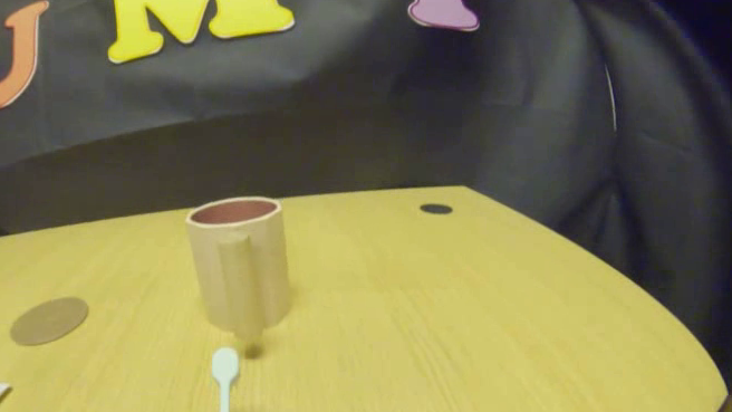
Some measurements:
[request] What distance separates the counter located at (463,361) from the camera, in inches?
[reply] 10in
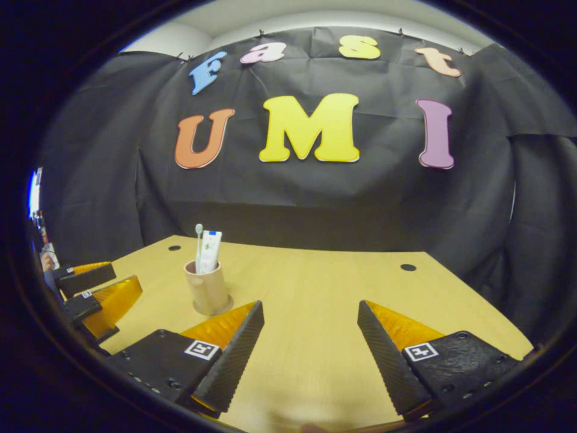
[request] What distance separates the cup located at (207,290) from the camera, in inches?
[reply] 13in
